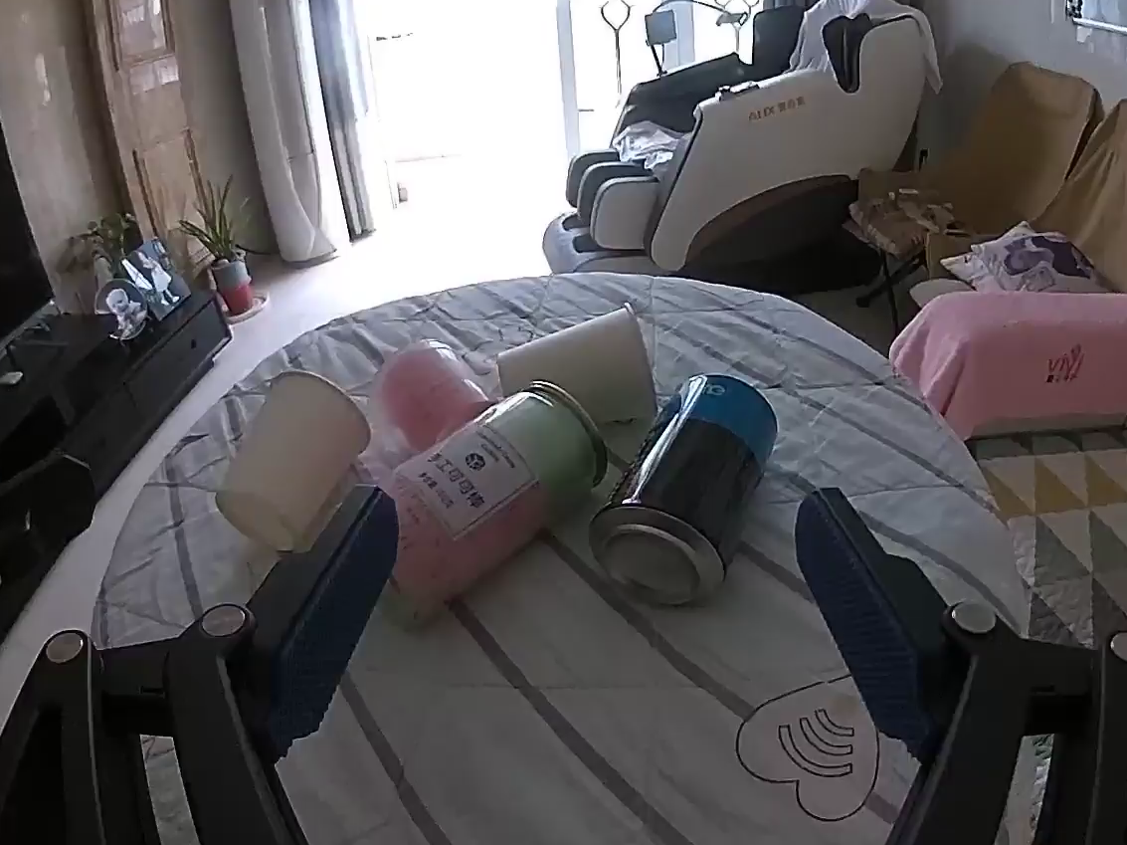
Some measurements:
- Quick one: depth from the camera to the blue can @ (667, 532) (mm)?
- The depth is 242 millimeters.
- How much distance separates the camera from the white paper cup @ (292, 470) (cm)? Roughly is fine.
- About 30 centimeters.
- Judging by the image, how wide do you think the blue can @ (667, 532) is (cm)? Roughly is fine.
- Roughly 6 centimeters.
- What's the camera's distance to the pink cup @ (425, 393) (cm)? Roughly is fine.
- I'd say 34 centimeters.
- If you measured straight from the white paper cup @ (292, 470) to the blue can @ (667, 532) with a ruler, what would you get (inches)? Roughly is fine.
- ~8 inches
